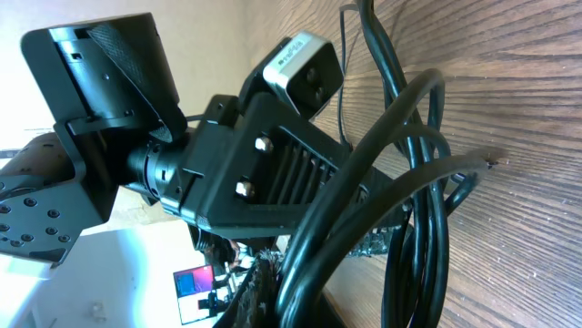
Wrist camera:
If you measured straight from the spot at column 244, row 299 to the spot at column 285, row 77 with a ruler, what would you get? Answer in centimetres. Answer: My estimate is 13.3 centimetres.
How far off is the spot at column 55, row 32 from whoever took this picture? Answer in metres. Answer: About 0.144 metres.
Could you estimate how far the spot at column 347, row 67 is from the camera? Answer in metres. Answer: About 0.349 metres from the camera.
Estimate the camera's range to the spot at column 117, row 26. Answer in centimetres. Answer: 14.8 centimetres, roughly.
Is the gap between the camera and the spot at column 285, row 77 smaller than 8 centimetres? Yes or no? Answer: No.
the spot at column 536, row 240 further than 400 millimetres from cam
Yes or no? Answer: No.
